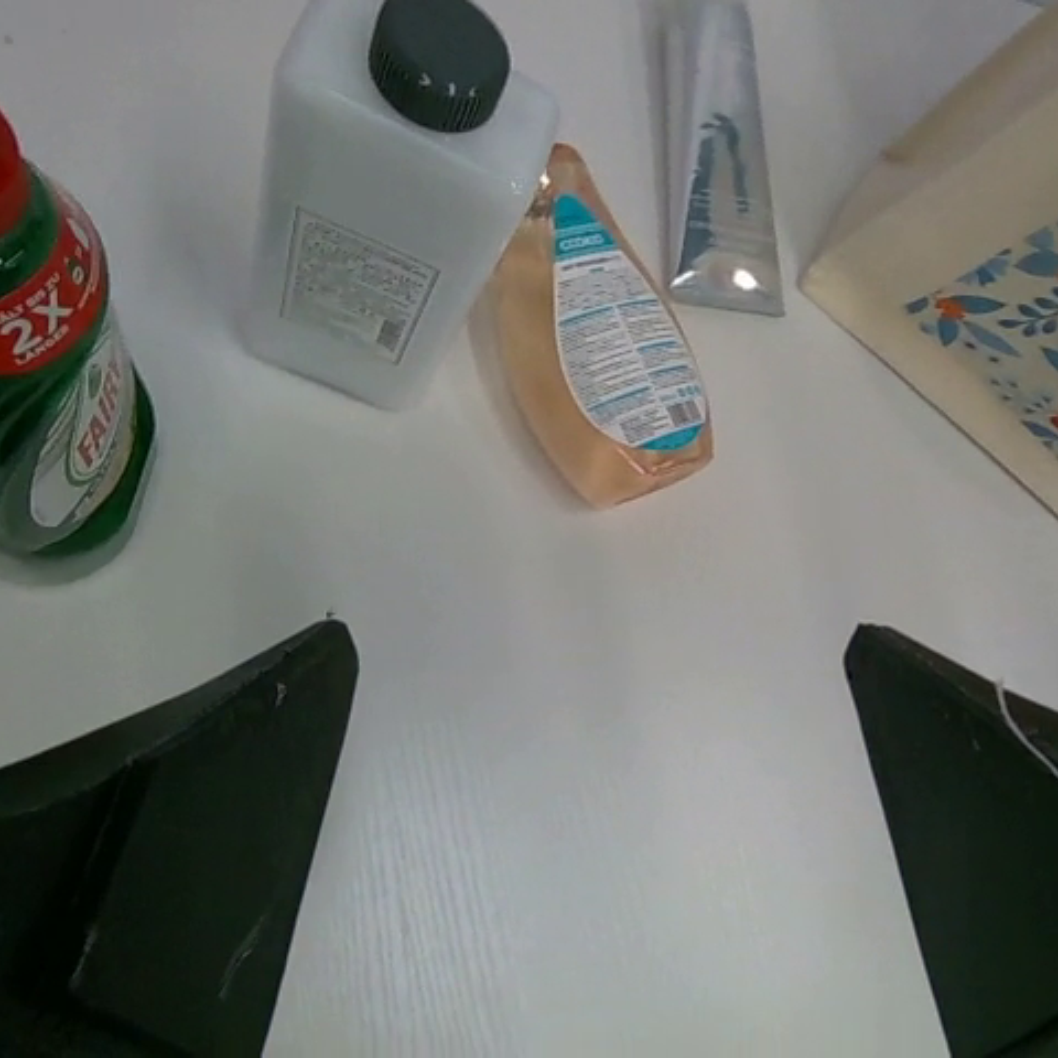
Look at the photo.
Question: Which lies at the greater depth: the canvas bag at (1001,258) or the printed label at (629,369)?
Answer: canvas bag

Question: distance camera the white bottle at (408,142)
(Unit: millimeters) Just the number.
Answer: 228

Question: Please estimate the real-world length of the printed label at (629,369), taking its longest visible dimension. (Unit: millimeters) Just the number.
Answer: 114

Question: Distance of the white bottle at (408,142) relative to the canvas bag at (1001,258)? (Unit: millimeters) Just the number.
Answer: 334

